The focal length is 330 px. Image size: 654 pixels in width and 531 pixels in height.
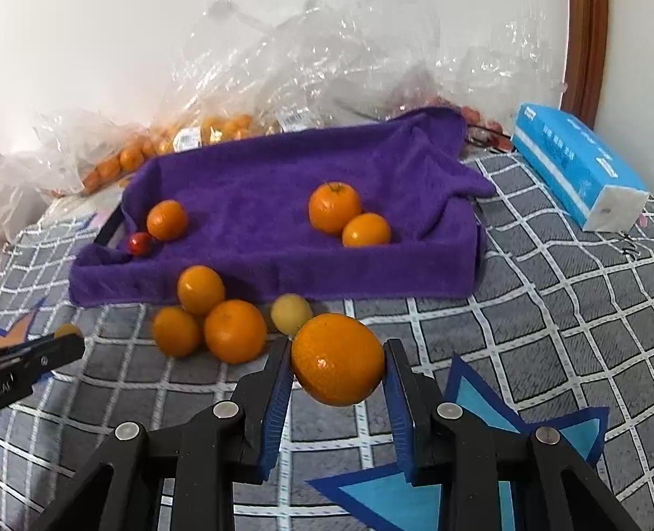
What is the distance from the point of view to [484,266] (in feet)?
0.722

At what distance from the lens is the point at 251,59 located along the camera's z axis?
38.5 cm

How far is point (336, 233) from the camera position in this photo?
25.8 centimetres

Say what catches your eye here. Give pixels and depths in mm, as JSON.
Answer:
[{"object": "checked blanket", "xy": [601, 307], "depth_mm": 178}, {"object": "purple towel", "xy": [267, 199], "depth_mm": 318}, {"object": "blue tissue pack", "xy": [574, 162], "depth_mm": 226}, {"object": "plain white wall", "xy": [171, 6], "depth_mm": 349}]

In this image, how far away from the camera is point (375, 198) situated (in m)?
0.293

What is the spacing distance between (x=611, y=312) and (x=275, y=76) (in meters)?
0.452

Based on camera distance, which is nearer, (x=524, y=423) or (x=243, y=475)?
(x=243, y=475)

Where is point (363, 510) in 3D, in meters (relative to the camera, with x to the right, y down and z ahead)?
(0.016, 0.116, 0.125)

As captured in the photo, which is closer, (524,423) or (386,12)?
(524,423)

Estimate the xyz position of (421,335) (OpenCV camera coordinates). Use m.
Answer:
(0.058, 0.044, 0.198)

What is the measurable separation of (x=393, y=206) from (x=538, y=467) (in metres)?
0.254

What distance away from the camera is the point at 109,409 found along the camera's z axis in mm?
176

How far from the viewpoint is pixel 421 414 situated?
75 millimetres

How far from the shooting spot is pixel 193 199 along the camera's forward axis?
0.340 m

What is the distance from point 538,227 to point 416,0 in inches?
9.19

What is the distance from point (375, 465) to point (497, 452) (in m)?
0.101

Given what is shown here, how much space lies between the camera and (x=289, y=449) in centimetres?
15.6

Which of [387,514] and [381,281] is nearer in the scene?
[387,514]
